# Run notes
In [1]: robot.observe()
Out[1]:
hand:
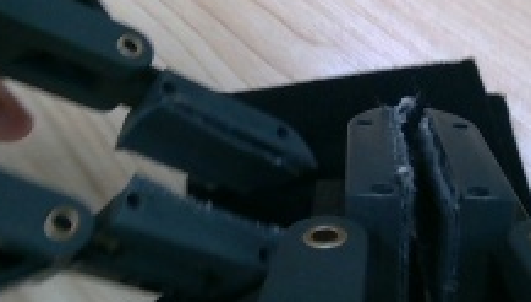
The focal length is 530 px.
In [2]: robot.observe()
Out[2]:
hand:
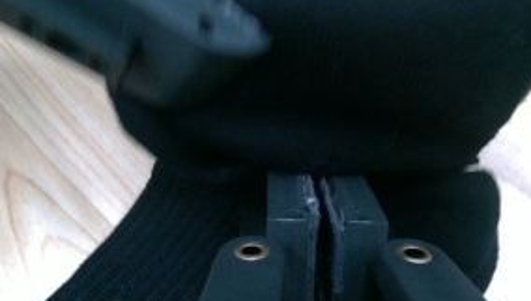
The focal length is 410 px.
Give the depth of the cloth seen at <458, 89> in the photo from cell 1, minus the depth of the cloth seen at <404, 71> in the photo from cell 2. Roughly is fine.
85 millimeters
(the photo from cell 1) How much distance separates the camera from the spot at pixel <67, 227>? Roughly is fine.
95 millimeters
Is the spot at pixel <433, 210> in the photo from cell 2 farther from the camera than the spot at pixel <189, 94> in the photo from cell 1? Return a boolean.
false
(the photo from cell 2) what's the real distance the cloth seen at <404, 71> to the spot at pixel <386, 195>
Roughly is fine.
32 millimeters
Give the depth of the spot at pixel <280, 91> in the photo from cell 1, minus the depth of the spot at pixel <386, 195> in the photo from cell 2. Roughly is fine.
77 millimeters
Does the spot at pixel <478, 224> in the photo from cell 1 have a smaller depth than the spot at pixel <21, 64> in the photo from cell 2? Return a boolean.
true
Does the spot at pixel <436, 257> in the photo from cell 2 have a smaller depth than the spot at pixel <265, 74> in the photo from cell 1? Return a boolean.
true
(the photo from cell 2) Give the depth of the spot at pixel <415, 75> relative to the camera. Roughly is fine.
74 millimeters
